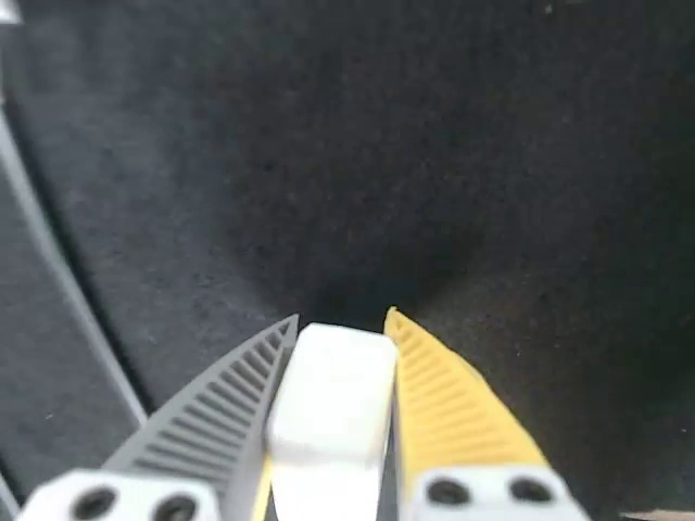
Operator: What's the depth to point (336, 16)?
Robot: 96 mm
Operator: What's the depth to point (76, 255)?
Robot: 119 mm
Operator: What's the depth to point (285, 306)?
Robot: 124 mm
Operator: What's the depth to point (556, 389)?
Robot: 133 mm
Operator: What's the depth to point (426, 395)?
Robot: 97 mm
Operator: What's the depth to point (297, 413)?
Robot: 95 mm
